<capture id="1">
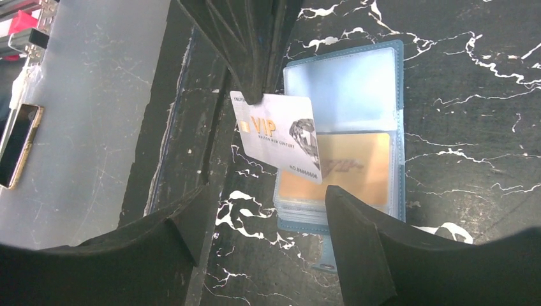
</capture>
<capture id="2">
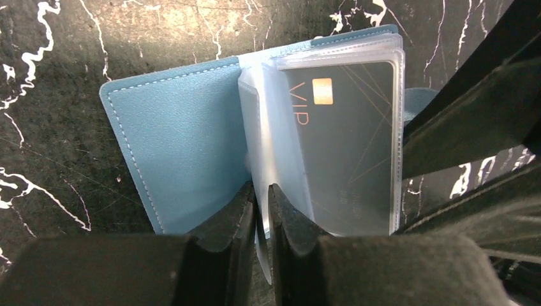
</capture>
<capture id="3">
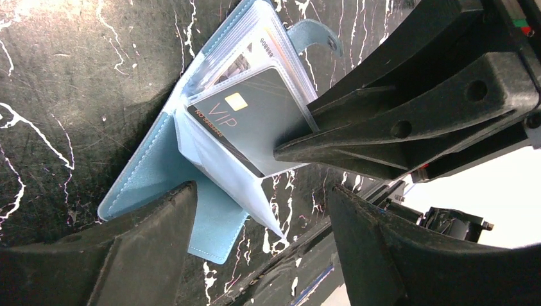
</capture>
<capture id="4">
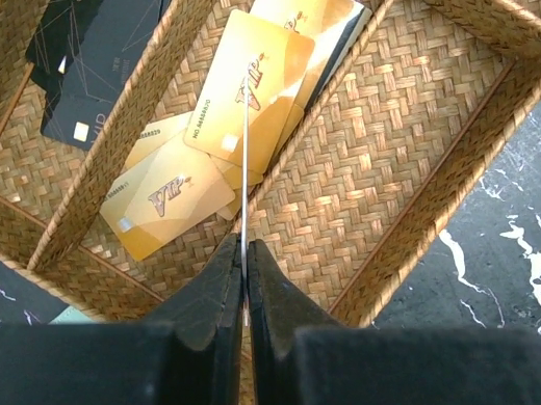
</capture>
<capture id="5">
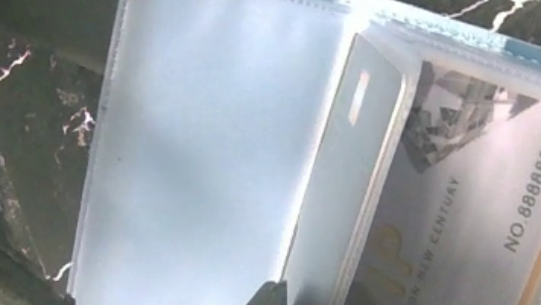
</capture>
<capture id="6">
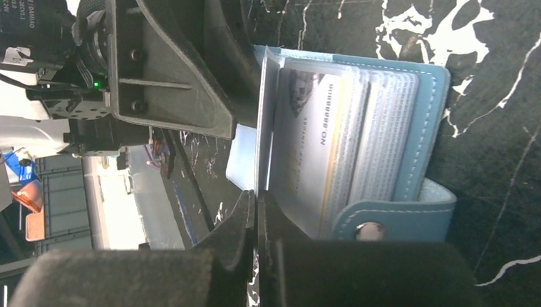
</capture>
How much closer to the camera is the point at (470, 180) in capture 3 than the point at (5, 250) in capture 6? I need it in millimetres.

1632

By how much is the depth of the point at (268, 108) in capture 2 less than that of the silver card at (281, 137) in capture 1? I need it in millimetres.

46

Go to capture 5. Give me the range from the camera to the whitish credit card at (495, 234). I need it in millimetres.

113

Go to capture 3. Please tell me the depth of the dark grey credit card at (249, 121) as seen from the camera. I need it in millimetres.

152

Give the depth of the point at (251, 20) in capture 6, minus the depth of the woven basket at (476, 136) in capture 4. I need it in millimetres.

-35

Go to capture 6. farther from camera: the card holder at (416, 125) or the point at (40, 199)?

point at (40, 199)

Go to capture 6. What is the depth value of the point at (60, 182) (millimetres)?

2445

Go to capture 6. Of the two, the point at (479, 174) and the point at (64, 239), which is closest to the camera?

point at (479, 174)

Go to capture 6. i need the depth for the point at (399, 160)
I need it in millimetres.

116

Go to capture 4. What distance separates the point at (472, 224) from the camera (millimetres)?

286

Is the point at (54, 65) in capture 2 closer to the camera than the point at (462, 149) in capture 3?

Yes

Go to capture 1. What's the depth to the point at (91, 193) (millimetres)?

399

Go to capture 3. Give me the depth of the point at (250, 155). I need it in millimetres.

173

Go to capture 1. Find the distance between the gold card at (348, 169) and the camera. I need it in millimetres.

212

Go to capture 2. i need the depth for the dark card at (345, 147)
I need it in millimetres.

126

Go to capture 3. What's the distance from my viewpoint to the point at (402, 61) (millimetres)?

129

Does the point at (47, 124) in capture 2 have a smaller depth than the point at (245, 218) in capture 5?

Yes

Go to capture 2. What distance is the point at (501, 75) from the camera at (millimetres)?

93

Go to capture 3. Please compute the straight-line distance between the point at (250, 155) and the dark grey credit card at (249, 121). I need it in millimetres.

28

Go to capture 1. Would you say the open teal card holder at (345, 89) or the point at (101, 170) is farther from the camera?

point at (101, 170)

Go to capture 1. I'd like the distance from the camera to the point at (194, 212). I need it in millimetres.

119

